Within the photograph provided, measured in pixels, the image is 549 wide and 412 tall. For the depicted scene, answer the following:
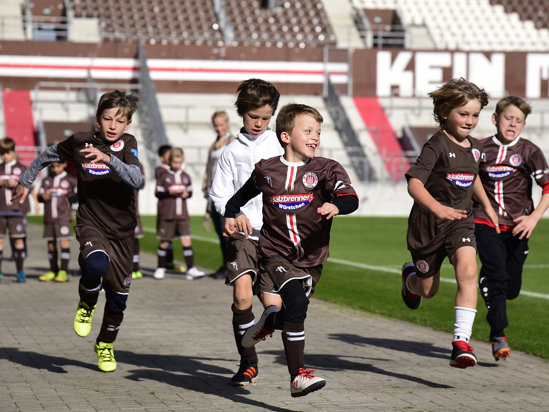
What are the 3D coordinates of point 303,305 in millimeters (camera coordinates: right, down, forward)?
(180, 609, 8678)

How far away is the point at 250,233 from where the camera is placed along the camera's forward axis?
945cm

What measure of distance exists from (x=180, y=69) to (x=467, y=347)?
190 ft

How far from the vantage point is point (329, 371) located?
35.9 ft

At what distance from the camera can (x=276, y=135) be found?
10.1 m

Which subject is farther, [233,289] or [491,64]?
[491,64]

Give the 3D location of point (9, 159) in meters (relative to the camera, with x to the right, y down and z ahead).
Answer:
(-3.97, -0.70, 21.18)

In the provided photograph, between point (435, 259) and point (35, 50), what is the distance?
181ft

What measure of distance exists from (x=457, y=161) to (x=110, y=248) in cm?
273

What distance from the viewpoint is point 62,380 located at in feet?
33.4

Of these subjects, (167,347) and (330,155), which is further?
(330,155)

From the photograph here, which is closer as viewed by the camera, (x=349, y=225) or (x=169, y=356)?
(x=169, y=356)

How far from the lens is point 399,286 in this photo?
804 inches

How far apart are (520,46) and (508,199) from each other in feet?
217

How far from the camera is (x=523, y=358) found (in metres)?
12.1

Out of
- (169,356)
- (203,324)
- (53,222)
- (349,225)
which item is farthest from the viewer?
(349,225)

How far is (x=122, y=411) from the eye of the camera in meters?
8.60

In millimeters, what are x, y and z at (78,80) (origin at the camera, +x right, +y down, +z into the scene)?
(-8980, -5751, 64832)

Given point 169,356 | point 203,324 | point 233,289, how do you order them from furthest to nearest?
point 203,324
point 169,356
point 233,289

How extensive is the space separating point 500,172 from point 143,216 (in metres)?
42.4

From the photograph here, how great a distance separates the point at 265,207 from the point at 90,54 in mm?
56510

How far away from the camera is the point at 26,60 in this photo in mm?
63788

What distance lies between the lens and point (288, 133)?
9.22m
